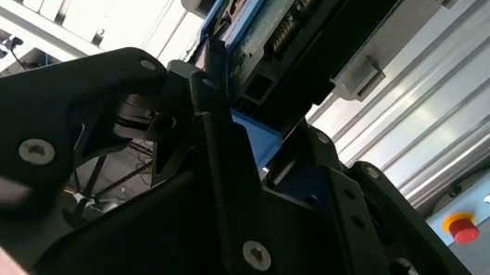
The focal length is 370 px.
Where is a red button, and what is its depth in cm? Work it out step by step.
Position in the image: (464, 231)
Edges: (455, 221), (472, 241)
Span in pixels = √((472 - 455)² + (241 - 221)²) = 26 px
Actual span ≈ 2.9 cm
Distance = focal length × actual span / span in pixels = 370 × 2.9 / 26 = 41.3 cm
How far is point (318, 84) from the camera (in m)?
0.12
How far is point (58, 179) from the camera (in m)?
0.07
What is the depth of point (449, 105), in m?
0.40
